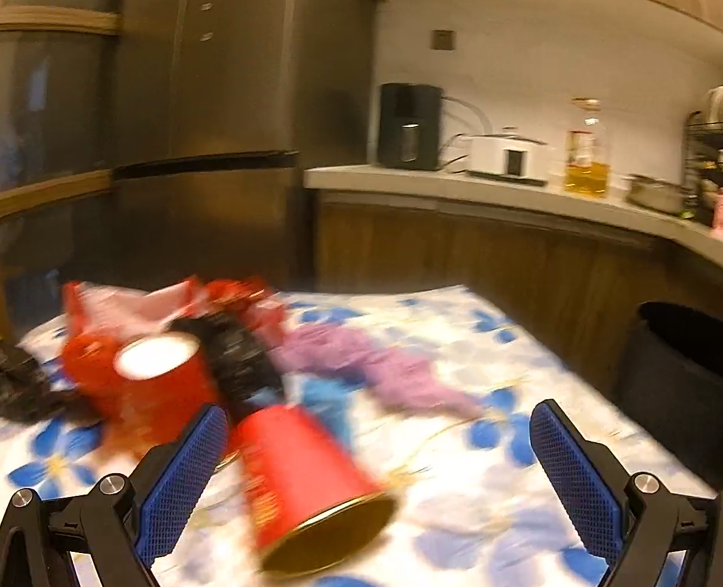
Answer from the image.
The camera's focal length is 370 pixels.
(1) Tell me the distance from the camera to point (159, 254).
Solution: 105.4 cm
(2) What's the camera's distance to point (213, 95)?
Solution: 81.0 cm
(3) Say how far point (283, 553) is from point (213, 95).
Solution: 99.0 cm
(4) I wonder if point (348, 360) is further away from the camera than point (575, 145). True or false?
Solution: False
